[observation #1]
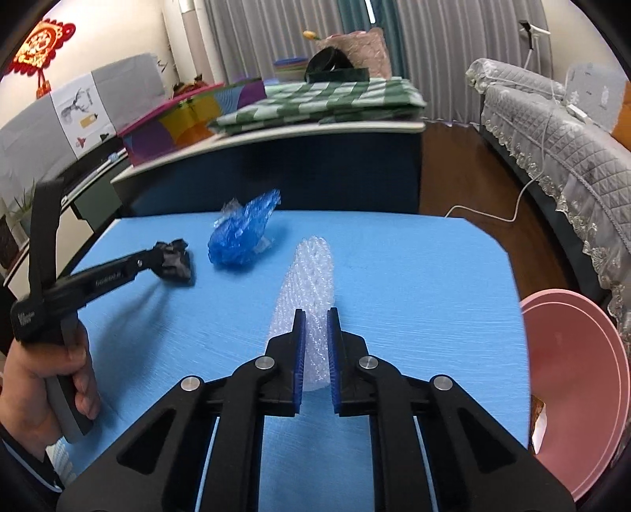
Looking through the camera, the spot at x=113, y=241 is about 36.2 cm away.
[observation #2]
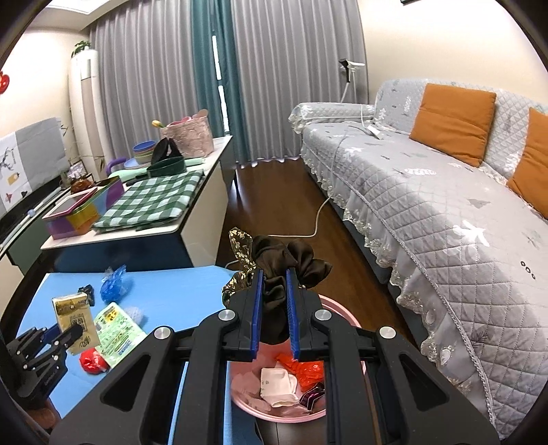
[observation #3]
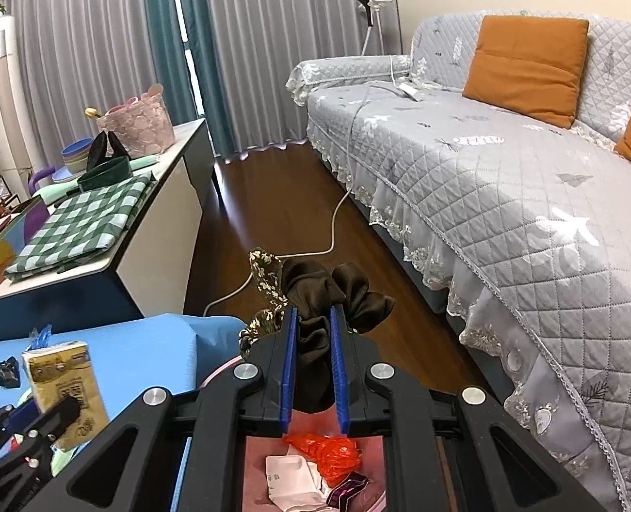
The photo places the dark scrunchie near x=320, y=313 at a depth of 12.0 cm.
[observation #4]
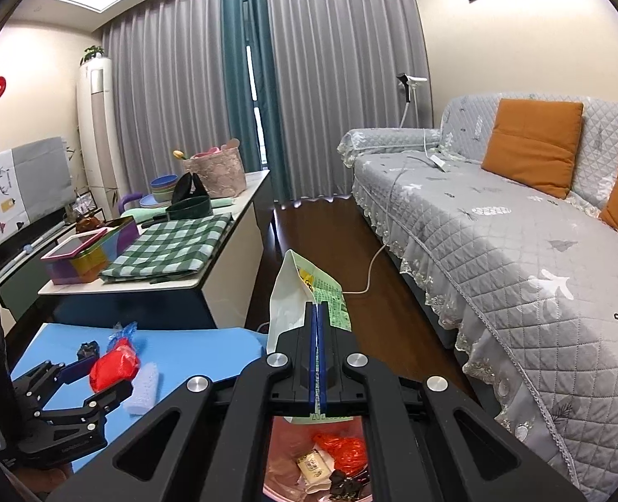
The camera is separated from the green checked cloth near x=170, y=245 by 51.9 cm.
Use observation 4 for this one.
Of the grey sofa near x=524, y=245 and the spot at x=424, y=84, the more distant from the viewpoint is the spot at x=424, y=84.
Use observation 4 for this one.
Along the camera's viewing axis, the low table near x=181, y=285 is 39.0 cm out.
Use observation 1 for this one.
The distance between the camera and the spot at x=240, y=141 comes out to 24.2 cm.
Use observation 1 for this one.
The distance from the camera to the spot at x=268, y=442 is 11.9 cm.
